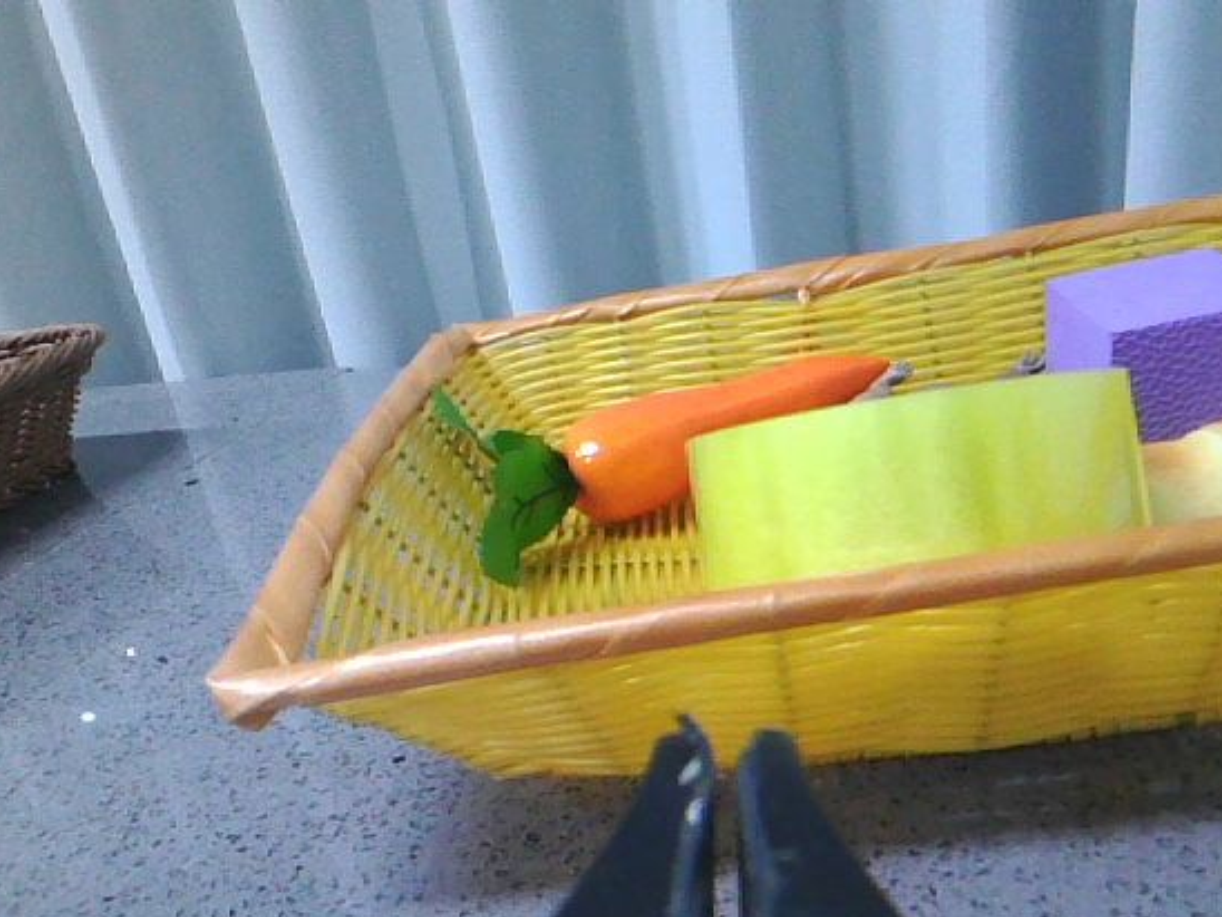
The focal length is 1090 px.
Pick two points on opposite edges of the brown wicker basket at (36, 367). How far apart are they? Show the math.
True span ≈ 8.6 cm
Edge pixels: (46, 326), (46, 485)
Apparent span = 485 − 326 = 159 px
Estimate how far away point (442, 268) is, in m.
0.72
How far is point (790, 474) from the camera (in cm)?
23.2
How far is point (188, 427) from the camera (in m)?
0.64
